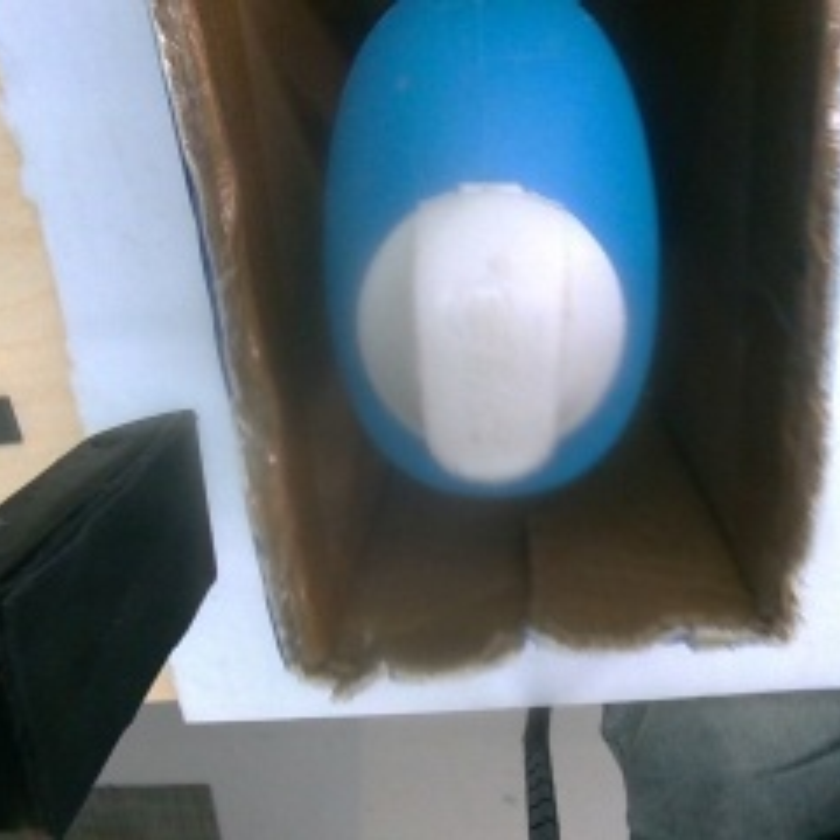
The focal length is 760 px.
* **more distant of the white cap at <491, 334> / the box at <253, 351>:** the box
* **the white cap at <491, 334> est. width:** 3.1 cm
* **real distance the box at <253, 351> to the bottle at <491, 159>:** 5.9 cm
* **the bottle at <491, 159> depth estimate:** 9.4 cm
